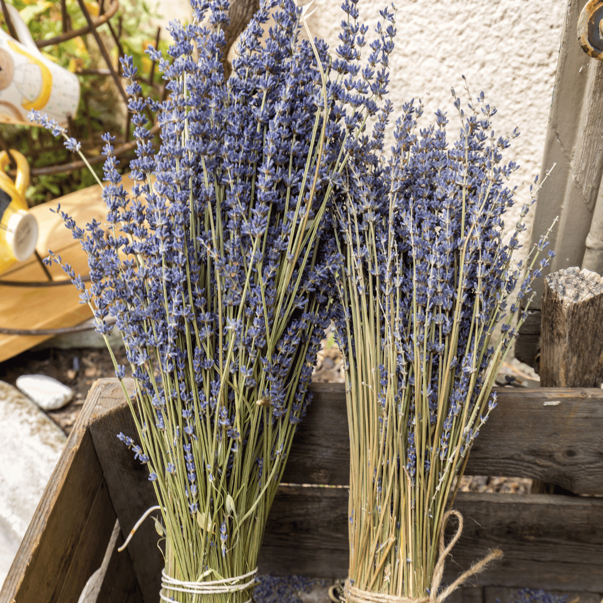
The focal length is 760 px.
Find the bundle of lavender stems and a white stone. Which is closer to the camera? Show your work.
Bundle of lavender stems: at (421, 335), depth ≈ 48.2 cm
White stone: at (45, 391), depth ≈ 84.9 cm
Comparison: 48.2 < 84.9
Closer: bundle of lavender stems
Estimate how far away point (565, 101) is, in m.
0.593
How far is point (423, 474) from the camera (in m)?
0.488
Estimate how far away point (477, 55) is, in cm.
69.3
